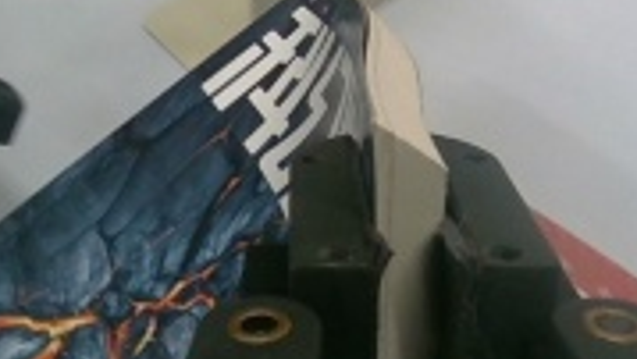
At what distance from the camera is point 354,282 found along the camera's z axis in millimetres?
75

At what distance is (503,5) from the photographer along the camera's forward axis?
340 mm

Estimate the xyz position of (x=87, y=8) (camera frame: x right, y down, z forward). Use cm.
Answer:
(-12.1, -9.0, 40.3)

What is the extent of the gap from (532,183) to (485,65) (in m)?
0.064

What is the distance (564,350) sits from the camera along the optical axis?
6.7 centimetres

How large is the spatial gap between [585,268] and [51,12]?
0.303 m

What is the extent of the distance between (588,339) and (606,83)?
0.837ft

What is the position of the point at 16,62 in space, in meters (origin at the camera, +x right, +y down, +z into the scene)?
(-0.152, -0.059, 0.387)

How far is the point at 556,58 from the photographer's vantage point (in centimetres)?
31.4

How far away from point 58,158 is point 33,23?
0.355 ft

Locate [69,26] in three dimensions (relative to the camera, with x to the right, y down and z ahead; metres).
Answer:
(-0.128, -0.079, 0.396)

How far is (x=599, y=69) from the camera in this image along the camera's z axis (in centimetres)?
30.6

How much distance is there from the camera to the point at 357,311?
0.248ft

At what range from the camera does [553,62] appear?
313 mm

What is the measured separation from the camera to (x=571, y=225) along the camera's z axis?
265 mm

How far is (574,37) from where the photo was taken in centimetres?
31.9
